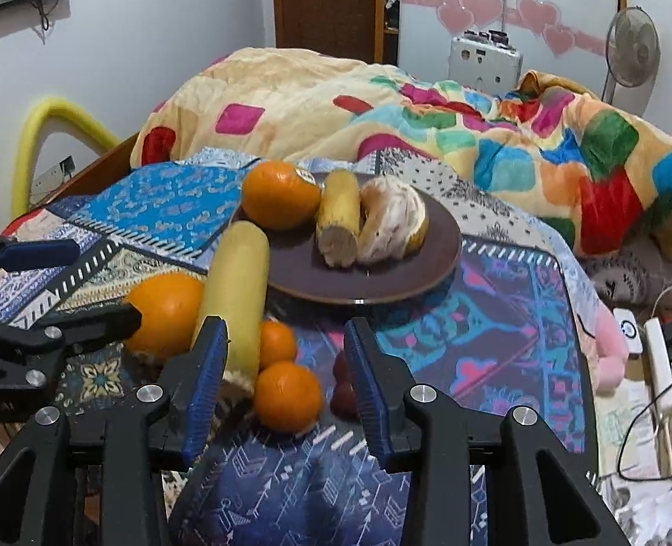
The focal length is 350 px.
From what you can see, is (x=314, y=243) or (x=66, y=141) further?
(x=66, y=141)

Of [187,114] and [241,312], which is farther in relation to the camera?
[187,114]

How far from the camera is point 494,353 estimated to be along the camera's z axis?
22.1cm

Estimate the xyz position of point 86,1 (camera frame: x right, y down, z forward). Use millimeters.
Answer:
(-949, -1077, 798)

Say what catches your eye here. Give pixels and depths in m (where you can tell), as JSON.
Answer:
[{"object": "large orange", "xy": [166, 315], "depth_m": 0.174}, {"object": "power strip", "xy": [662, 366]}, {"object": "brown plate", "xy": [429, 264], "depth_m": 0.265}, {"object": "long yellow-green fruit", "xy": [237, 287], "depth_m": 0.180}, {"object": "cut banana", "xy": [339, 219], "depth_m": 0.257}, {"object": "peeled citrus", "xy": [395, 219], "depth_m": 0.258}]

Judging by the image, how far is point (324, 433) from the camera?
0.576 ft

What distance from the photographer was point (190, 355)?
0.295ft

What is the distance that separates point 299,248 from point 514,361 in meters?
0.19

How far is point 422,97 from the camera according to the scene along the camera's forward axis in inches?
34.39

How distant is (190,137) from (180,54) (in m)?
1.34

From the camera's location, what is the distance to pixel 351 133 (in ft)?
1.73

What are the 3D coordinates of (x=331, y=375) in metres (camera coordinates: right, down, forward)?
(-0.001, 0.062, 0.205)

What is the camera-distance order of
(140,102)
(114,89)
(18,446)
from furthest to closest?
1. (140,102)
2. (114,89)
3. (18,446)

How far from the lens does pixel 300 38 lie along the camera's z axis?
232.1cm

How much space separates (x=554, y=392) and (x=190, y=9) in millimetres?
2187

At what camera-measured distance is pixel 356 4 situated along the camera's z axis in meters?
2.02

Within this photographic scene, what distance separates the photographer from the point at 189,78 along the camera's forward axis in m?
1.65

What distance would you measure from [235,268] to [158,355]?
0.218ft
